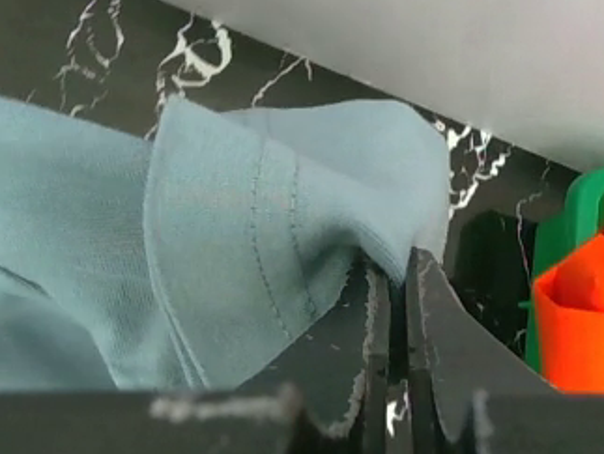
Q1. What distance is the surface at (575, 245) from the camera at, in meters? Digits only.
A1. 0.313

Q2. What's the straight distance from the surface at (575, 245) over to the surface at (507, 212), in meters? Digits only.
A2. 0.068

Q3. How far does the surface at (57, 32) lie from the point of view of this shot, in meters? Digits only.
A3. 0.335

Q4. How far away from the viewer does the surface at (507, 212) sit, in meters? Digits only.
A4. 0.378

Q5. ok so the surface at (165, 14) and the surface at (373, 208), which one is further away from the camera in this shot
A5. surface at (165, 14)

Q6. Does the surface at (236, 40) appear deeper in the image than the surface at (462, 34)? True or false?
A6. true

